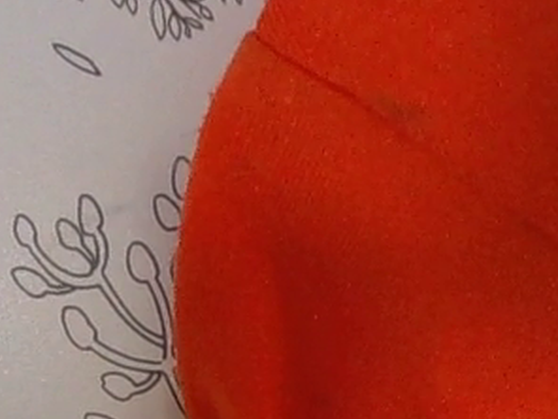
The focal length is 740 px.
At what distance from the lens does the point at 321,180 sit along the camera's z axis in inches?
3.18

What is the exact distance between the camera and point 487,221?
0.268 feet

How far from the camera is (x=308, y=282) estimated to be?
83mm

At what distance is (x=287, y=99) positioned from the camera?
0.262 ft

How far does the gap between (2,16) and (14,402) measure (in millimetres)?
46

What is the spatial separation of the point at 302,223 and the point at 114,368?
2.9 cm

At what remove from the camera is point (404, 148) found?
80 mm

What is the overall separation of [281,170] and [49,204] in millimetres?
27

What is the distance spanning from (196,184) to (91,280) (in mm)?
18

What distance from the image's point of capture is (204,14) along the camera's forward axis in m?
0.081

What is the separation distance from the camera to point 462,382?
8.5 cm

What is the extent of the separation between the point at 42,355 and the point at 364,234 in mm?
41

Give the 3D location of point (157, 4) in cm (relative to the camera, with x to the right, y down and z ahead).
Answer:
(-1.3, -2.2, 8.0)

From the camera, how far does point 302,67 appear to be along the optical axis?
79mm

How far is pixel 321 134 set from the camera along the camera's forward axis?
0.263 feet

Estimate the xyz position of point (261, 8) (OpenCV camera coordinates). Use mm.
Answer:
(-2, -21, 81)

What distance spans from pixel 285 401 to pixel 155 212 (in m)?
0.027

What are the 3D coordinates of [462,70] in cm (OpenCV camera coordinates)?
(1.9, -1.4, 7.9)
